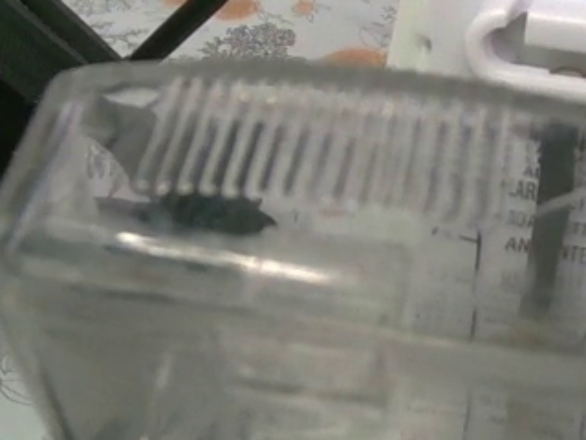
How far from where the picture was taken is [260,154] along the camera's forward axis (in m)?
0.063

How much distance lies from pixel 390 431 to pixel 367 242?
0.017 m

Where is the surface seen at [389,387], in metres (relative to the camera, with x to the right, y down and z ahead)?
(0.008, 0.013, 0.063)

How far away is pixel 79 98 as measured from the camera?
0.222 feet

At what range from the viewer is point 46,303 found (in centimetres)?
6.4

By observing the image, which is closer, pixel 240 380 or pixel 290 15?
pixel 240 380

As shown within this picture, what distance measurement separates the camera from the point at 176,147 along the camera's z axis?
6.4 cm

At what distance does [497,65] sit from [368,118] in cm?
2.2

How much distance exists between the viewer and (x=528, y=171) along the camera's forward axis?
0.060 m

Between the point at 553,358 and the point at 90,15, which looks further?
the point at 90,15

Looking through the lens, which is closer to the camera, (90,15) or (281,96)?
(281,96)

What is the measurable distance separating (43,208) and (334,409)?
0.093 feet

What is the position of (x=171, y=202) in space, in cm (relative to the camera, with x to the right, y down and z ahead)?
(-0.9, -0.1, 6.3)

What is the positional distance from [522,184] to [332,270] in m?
0.016

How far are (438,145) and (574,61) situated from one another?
2.3cm

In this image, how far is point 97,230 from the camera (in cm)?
6.3

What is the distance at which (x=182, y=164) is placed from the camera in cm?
6.4

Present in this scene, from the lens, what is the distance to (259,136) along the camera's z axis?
0.207ft

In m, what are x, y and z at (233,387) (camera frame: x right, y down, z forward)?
(-0.005, 0.014, 0.066)

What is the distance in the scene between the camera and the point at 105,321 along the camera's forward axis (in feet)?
0.210

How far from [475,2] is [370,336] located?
1.46 inches
